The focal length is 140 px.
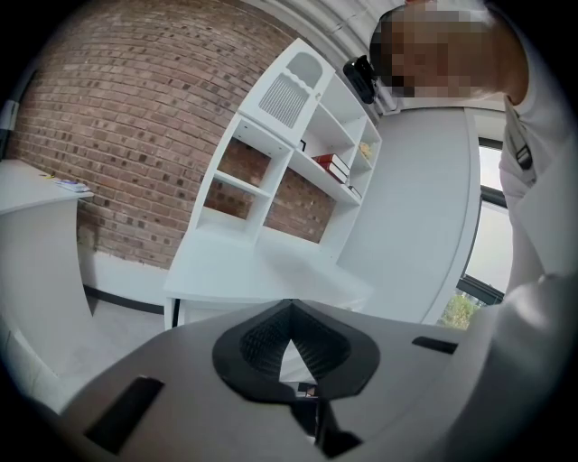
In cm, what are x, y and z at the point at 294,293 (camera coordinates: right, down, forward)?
(1.9, 18.1, 37.8)

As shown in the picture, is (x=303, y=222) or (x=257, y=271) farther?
(x=303, y=222)

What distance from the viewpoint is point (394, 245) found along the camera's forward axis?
964 millimetres

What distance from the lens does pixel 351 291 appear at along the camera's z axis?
1.912ft

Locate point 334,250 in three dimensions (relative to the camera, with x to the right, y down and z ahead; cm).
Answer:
(37.4, 15.1, 107.0)

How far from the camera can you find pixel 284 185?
3.051 ft

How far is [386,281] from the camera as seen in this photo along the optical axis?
3.085 ft

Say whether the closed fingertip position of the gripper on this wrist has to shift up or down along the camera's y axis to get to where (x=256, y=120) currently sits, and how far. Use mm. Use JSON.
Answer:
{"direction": "up", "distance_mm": 491}

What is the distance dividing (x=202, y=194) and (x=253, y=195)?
1.377 ft

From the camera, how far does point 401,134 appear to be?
1046 mm

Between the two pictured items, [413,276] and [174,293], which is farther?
[413,276]

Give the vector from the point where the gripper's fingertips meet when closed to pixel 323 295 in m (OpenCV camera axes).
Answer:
(0.113, 0.166, 0.327)

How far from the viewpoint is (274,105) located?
447 millimetres

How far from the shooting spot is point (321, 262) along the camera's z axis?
0.892 m

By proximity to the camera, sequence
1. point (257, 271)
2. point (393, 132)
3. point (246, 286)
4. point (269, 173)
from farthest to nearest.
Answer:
point (393, 132), point (269, 173), point (257, 271), point (246, 286)

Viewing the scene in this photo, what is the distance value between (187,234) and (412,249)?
55.43 inches

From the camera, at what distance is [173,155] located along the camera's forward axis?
542 mm

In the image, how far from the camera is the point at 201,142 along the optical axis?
594 mm

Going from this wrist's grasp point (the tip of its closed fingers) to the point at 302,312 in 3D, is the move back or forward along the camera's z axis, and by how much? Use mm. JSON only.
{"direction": "back", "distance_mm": 20}

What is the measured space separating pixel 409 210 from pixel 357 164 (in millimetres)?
594

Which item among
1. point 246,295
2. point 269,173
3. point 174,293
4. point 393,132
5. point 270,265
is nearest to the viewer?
point 174,293

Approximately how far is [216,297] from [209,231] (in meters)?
0.382

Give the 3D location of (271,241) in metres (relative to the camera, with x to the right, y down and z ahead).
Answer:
(-0.108, 0.060, 0.850)

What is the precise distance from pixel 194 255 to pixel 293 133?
2.005 ft

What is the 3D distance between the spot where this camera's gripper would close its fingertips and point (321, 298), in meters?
0.357

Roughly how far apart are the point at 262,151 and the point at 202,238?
0.556 m

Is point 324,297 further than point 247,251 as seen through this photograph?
No
